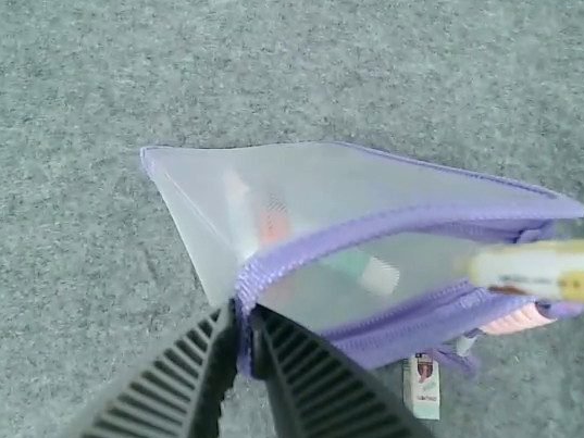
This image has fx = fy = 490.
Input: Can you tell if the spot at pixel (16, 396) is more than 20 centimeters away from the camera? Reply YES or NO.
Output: YES
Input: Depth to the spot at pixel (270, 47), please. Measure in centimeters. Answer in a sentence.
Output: The estimated depth of the spot at pixel (270, 47) from the camera is 36.9 centimeters.
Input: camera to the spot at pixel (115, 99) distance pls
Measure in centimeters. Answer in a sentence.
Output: Looking through the camera, the spot at pixel (115, 99) is about 34.1 centimeters away.
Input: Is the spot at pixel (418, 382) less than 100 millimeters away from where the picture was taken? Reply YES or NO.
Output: NO
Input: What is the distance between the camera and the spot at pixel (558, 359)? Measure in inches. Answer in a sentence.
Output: The z-distance from the camera to the spot at pixel (558, 359) is 12.4 inches.
